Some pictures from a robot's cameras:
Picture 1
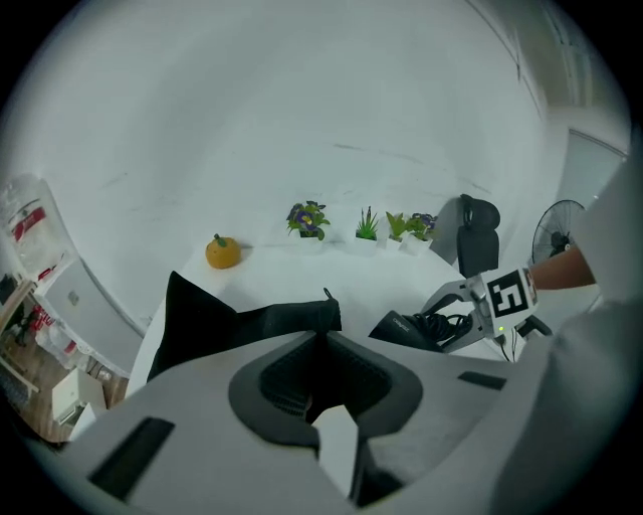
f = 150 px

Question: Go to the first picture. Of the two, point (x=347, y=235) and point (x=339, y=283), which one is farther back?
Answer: It would be point (x=347, y=235).

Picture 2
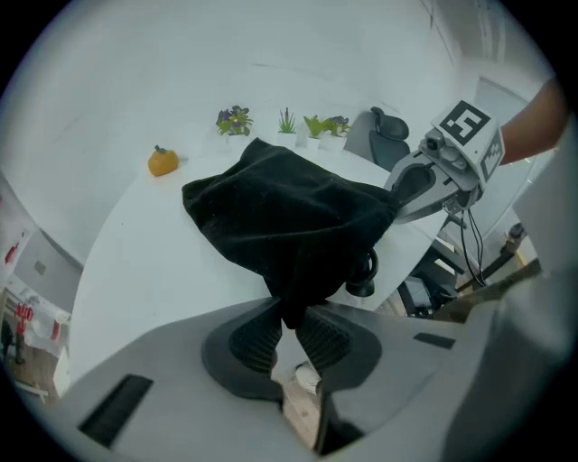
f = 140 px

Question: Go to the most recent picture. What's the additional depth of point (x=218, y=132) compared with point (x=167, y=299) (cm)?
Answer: Approximately 25 centimetres.

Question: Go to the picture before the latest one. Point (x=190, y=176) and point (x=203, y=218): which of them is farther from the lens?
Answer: My answer is point (x=203, y=218).

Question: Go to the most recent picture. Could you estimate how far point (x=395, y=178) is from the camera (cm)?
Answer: Roughly 17 centimetres from the viewpoint.

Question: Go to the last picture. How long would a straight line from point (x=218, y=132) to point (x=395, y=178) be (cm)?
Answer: Just about 50 centimetres.

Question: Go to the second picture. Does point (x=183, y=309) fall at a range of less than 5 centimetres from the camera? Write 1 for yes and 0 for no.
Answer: 0

